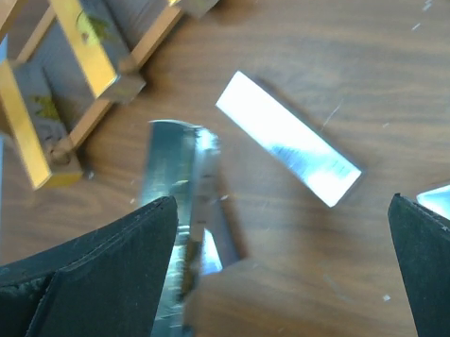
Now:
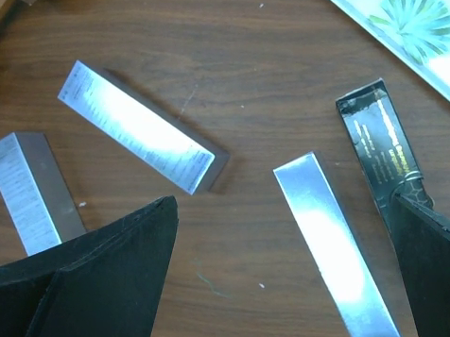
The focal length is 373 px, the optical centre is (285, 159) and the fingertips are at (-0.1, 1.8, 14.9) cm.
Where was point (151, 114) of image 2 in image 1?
[298, 125]
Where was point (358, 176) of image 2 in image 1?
out of view
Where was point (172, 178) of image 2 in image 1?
[310, 186]
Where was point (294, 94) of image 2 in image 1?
[441, 118]
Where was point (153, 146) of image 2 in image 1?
[296, 154]
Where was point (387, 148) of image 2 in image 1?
out of view
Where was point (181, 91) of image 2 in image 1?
[326, 104]
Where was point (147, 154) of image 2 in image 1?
[289, 161]
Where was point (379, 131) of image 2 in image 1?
out of view
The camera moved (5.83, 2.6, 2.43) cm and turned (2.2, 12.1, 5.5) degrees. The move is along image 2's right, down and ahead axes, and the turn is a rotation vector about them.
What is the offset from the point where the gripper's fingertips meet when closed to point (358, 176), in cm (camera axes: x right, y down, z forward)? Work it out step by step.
Match in image 1: out of view, so can't triangulate
Estimated depth ≈ 34.1 cm
Right of the camera = (x − centre x) × depth ÷ focal length = (358 − 285) × 34.1 ÷ 373 = 6.7 cm
Down from the camera = (y − centre y) × depth ÷ focal length = (176 − 159) × 34.1 ÷ 373 = 1.6 cm
From the fingertips = (right, down, depth) − fingertips = (6.7, 1.6, 34.1) − (-0.1, 1.8, 14.9) = (6.8, -0.2, 19.2) cm
Between the fingers? no
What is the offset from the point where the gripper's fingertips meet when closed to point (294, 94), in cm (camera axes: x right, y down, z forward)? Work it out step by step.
Match in image 1: (441, 118)
Lens distortion: small
Without the rotation = (441, 118) rotated by (-2.2, -12.1, -5.5) degrees = (351, 124)
Disparity in x = 351 − 294 = 57 px
Pixels from centre = 351 − 285 = 66 px
Depth = (focal length × move right − pixels from centre × move ahead) ÷ disparity = (373 × 5.83 − 66 × 2.43) ÷ 57 = (2174.59 − 160.38) ÷ 57 = 2014.21 ÷ 57 = 35.3 cm
Right of the camera = (x − centre x) × depth ÷ focal length = (294 − 285) × 35.3 ÷ 373 = 0.9 cm
Down from the camera = (y − centre y) × depth ÷ focal length = (94 − 159) × 35.3 ÷ 373 = -6.2 cm
From the fingertips = (right, down, depth) − fingertips = (0.9, -6.2, 35.3) − (-0.1, 1.8, 14.9) = (1.0, -8.0, 20.4) cm
Between the fingers? no
